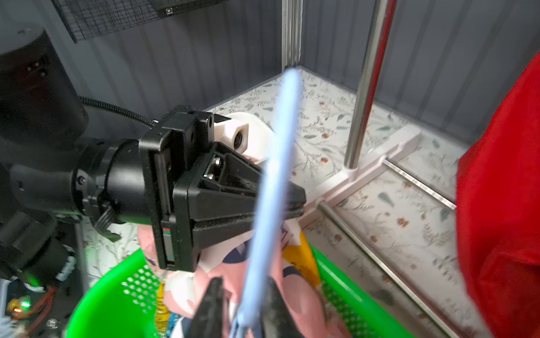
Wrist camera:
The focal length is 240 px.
Could you tell me how far apart pixel 448,127 and pixel 207,74 really are? Measure in metres. No need to be exact. Tell me briefly.
A straight line from pixel 448,127 to pixel 207,74 would be 0.62 metres long.

depth of pixel 489,2
Measure in metres. No need to be exact. Tell me briefly.
Pixel 489,2 has a depth from the camera of 0.44 metres.

Less than 1 metre from the camera: is that where pixel 207,74 is? (Y/N)
Y

Roughly how far is pixel 489,2 from pixel 164,195 in the actual scene? Measure in metres. No need to be exact. Tell me briefly.
The distance of pixel 489,2 from pixel 164,195 is about 0.59 metres.

How far does the camera sit from pixel 89,50? Measure in metres. No need to be exact. Tell me briefly.
Looking through the camera, pixel 89,50 is about 0.48 metres away.

Please tell me the depth of pixel 276,85 as seen from the camera. Measure in metres. No need to be exact. Tell me briefly.
The estimated depth of pixel 276,85 from the camera is 0.74 metres.

